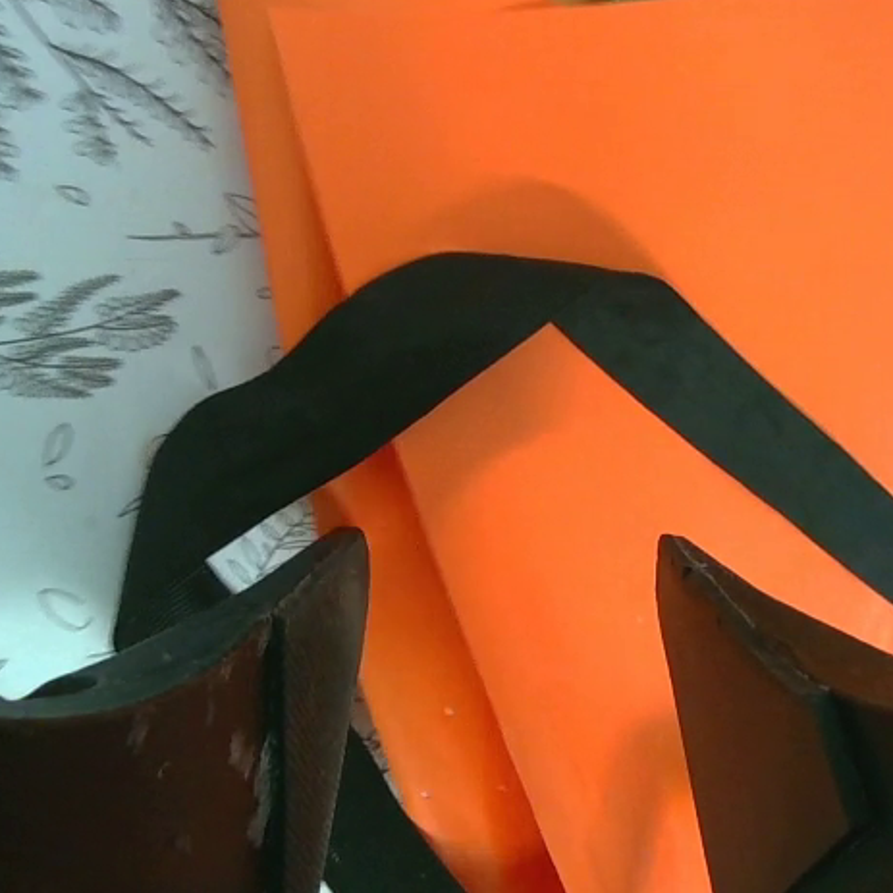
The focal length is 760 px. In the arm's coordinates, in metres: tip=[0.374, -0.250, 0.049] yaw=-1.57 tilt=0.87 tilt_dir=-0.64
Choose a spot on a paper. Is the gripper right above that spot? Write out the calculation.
Paper: pixel (762, 218)
Where the gripper would land: (450, 517)
Error right in the picture: about 0.091 m
Error up in the picture: about 0.067 m
Picture right, in the arm's axes = (cos(yaw), sin(yaw)) = (cos(-1.57), sin(-1.57)) = (0.001, -1.000)
Picture up, in the arm's axes = (-sin(yaw), cos(yaw)) = (1.000, 0.001)
Move = error right * picture right + error up * picture up = 0.091 * (0.001, -1.000) + 0.067 * (1.000, 0.001) = (0.067, -0.091) m
Target = tip + move = (0.374, -0.250) + (0.067, -0.091) = (0.441, -0.341) m
Length of the move = sqrt(0.067^2 + (-0.091)^2) = 0.113 m
Lined up (within 0.02 m)? 0.113 >= 0.02, so no
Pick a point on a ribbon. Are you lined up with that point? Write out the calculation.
Ribbon: pixel (473, 334)
Where the gripper would land: (450, 517)
Error right in the picture: about 0.000 m
Error up in the picture: about 0.041 m
Picture right, in the arm's axes = (cos(yaw), sin(yaw)) = (cos(-1.57), sin(-1.57)) = (0.001, -1.000)
Picture up, in the arm's axes = (-sin(yaw), cos(yaw)) = (1.000, 0.001)
Move = error right * picture right + error up * picture up = 0.000 * (0.001, -1.000) + 0.041 * (1.000, 0.001) = (0.041, 0.000) m
Target = tip + move = (0.374, -0.250) + (0.041, 0.000) = (0.415, -0.250) m
Length of the move = sqrt(0.041^2 + 0.000^2) = 0.041 m
Lined up (within 0.02 m)? 0.041 >= 0.02, so no
